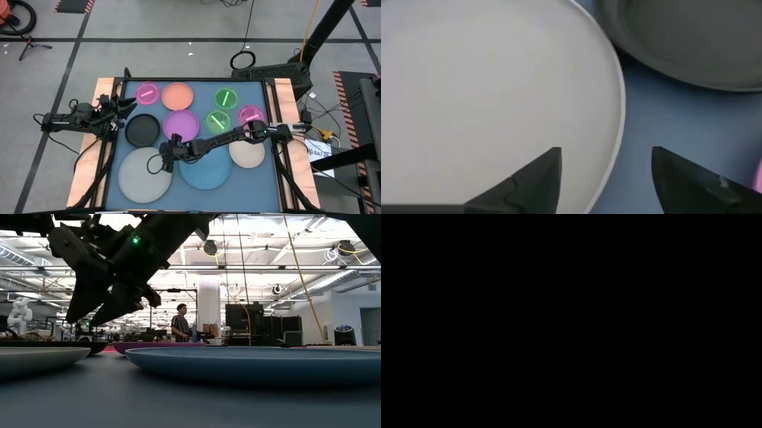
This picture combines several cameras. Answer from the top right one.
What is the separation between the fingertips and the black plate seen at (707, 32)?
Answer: 6.0 inches
